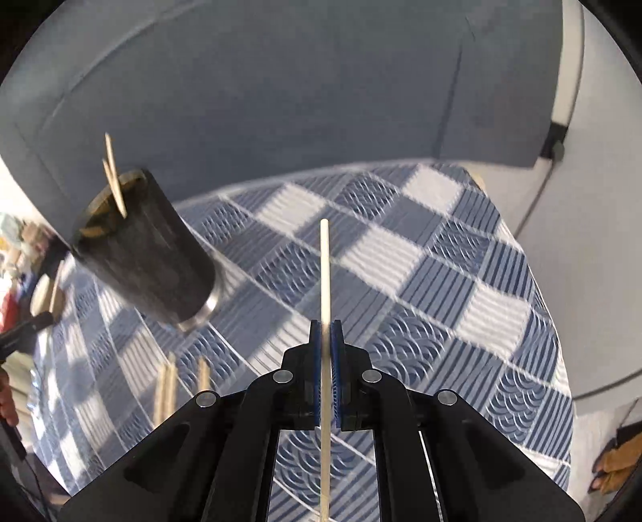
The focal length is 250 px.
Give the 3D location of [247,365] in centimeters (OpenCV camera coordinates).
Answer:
(-7.5, 10.0, 23.1)

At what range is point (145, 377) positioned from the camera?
0.750 feet

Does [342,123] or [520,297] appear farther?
[342,123]

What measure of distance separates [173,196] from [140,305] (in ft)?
0.863

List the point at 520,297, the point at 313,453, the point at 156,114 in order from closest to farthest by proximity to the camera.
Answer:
1. the point at 313,453
2. the point at 520,297
3. the point at 156,114

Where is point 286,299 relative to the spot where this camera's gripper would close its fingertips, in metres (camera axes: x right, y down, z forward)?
(-0.038, -0.001, 0.137)

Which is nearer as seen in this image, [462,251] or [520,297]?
[520,297]

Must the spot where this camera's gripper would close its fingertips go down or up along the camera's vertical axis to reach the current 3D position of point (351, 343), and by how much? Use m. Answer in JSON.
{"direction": "down", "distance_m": 0.037}

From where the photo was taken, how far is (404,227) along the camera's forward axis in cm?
29.9

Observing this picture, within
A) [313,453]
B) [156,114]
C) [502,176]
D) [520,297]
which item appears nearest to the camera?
[313,453]

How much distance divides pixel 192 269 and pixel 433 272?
10.24 inches

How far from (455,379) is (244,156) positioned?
15.53 inches

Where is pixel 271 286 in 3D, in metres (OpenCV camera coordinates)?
(-0.057, 0.021, 0.279)

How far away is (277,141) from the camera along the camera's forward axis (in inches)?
12.65

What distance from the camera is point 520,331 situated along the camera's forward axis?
199 mm

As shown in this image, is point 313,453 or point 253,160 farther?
point 253,160

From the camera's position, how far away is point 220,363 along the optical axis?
0.234 m

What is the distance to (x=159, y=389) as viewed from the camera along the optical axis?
21.8cm

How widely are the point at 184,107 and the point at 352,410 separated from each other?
1.227 ft

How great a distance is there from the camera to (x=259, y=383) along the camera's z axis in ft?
0.241

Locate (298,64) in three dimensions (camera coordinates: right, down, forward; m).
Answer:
(-0.026, -0.246, 0.224)

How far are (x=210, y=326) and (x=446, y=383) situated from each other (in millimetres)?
258

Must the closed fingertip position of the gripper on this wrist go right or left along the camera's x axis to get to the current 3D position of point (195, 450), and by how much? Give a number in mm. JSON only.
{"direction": "left", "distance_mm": 32}

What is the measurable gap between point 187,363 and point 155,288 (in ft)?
0.332

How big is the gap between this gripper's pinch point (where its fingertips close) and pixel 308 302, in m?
0.133

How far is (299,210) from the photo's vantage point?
338 mm

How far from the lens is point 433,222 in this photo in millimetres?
298
